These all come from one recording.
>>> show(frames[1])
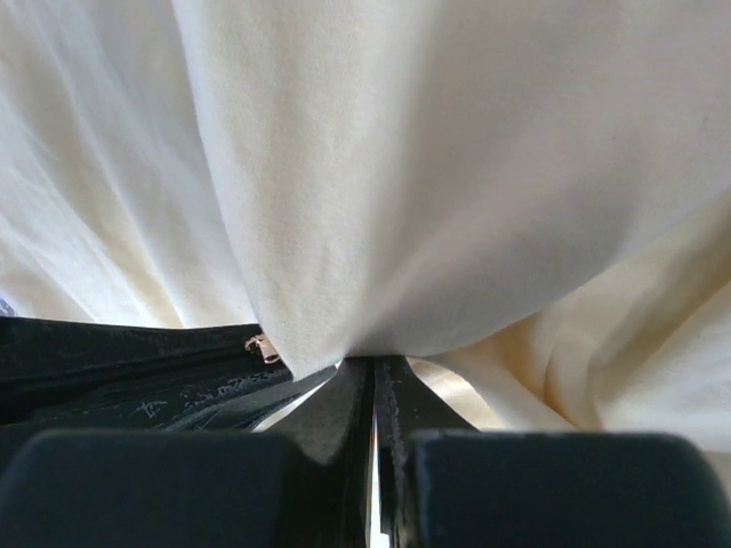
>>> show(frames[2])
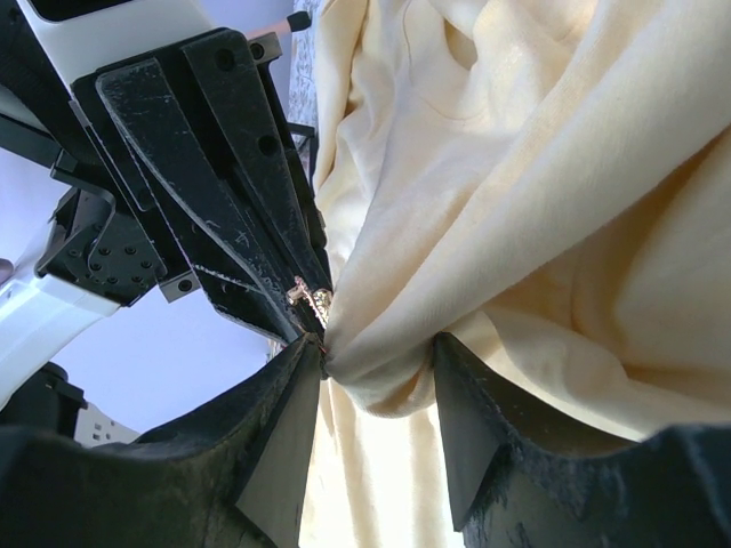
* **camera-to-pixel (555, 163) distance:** 4.0 in
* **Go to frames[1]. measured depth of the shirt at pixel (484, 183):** 4.6 in
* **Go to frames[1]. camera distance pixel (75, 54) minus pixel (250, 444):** 5.9 in
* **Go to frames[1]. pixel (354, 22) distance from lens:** 4.2 in
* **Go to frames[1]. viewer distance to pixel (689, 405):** 4.7 in
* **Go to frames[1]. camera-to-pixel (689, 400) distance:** 4.6 in
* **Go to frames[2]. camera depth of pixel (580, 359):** 5.3 in
